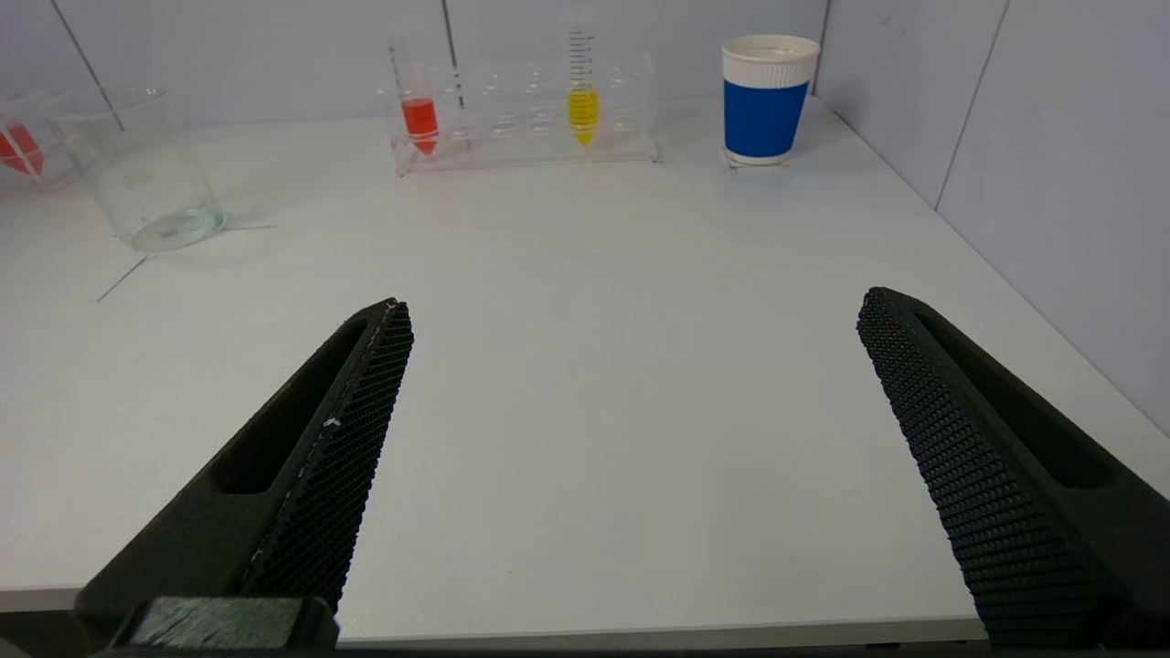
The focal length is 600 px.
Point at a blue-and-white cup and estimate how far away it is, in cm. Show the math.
Location: (770, 60)
Endpoints: (724, 100), (803, 100)
Size in the image = 803 - 724 = 79 px
True size: about 6.4 cm
Distance = focal length * true size / size in the image = 600 * 6.4 / 79 = 48.6 cm
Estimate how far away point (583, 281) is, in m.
0.391
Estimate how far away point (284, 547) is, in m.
0.072
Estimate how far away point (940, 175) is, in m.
0.442
